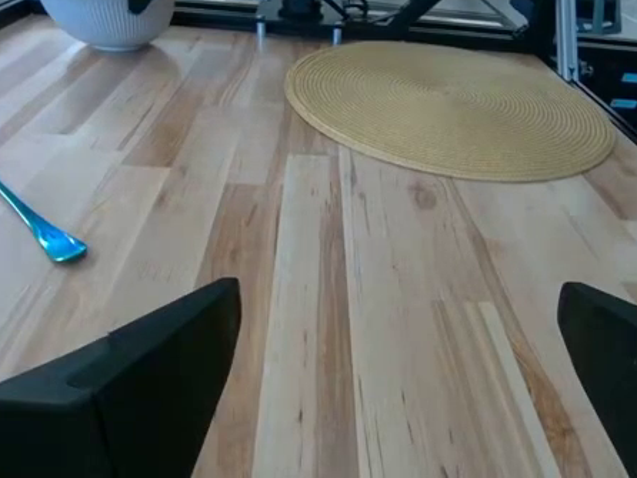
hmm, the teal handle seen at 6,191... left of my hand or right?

Left

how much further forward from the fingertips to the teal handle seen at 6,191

21.0 centimetres

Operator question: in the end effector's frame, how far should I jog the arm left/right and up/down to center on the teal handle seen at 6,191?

Left by 26.2 centimetres, then down by 3.2 centimetres

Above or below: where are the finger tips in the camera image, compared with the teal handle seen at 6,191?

Below

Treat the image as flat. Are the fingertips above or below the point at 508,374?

Above

